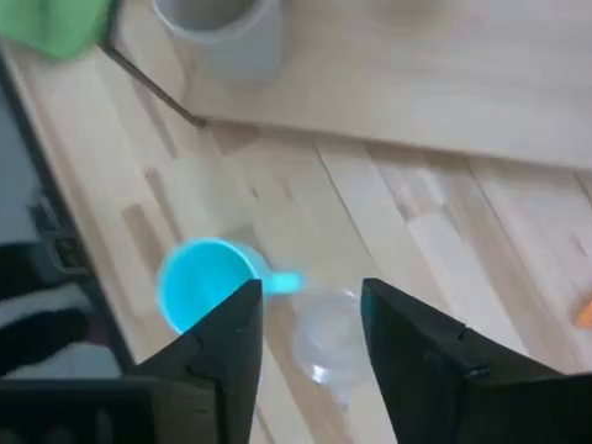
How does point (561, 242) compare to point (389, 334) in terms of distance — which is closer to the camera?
point (389, 334)

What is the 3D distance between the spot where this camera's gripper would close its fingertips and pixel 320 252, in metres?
0.299

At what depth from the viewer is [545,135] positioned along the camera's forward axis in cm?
34.8

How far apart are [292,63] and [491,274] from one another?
0.274 meters

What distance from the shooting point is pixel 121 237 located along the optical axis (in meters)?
0.432

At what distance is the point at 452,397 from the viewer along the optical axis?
2.49 inches

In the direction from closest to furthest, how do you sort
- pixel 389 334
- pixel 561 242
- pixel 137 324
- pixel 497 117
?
pixel 389 334 → pixel 497 117 → pixel 561 242 → pixel 137 324

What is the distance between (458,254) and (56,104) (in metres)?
0.470

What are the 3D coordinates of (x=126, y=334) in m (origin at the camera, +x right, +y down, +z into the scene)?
(-0.188, 0.125, 0.430)

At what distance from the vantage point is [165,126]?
432mm

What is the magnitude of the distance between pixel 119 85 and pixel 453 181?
37.3 centimetres

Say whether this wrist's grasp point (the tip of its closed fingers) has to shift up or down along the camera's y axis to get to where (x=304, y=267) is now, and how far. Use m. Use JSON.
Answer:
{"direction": "down", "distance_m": 0.027}

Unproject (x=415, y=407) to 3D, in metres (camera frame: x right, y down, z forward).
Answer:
(0.022, 0.035, 0.076)

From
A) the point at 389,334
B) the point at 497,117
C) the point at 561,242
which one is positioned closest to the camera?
the point at 389,334

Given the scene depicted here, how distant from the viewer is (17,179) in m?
0.487

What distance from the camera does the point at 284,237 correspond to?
1.350 feet

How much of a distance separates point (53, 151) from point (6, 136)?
10.7 centimetres

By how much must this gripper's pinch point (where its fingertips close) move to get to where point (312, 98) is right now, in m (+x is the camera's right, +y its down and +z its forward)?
(0.010, -0.133, 0.261)

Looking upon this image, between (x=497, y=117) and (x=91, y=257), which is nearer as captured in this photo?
(x=497, y=117)

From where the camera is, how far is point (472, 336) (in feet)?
0.232

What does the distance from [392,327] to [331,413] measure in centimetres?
35.9

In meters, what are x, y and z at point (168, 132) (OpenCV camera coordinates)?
(-0.140, -0.098, 0.431)

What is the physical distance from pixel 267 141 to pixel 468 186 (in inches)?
8.02

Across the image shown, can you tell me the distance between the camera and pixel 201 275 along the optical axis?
372mm

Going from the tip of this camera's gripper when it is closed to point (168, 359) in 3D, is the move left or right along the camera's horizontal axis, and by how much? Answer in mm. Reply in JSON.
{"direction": "left", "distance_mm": 24}

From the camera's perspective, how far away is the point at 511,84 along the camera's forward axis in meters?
0.353

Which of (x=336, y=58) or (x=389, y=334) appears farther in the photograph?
(x=336, y=58)
